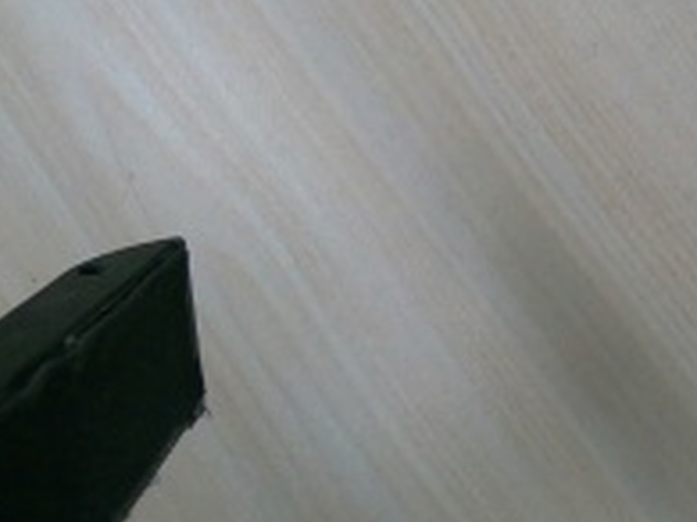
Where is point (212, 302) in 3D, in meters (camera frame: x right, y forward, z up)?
(-0.030, 0.192, -0.009)

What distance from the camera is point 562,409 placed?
17.3cm

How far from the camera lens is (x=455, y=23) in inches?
6.82

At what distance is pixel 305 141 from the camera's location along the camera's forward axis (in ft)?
0.603

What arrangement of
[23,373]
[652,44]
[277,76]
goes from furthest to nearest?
[277,76], [652,44], [23,373]

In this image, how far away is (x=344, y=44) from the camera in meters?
0.180

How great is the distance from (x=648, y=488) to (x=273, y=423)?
0.288 feet

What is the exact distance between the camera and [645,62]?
163 millimetres

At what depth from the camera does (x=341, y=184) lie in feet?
0.598

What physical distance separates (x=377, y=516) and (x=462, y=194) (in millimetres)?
77

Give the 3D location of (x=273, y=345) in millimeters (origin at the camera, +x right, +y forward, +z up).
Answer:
(-16, 189, -19)

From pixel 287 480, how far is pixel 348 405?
0.076ft

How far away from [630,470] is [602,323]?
0.112 feet

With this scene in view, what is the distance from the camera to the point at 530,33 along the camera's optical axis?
169 mm

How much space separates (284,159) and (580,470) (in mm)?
99

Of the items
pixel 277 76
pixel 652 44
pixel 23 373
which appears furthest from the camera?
pixel 277 76

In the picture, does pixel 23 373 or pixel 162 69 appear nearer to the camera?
pixel 23 373

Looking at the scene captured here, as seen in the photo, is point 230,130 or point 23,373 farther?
point 230,130

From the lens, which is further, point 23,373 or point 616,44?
point 616,44

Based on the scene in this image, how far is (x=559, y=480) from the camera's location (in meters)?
0.175

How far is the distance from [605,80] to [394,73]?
1.89 inches

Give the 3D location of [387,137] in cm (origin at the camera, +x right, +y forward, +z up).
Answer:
(0.9, 17.9, 2.8)

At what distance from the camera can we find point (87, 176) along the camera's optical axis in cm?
19.8
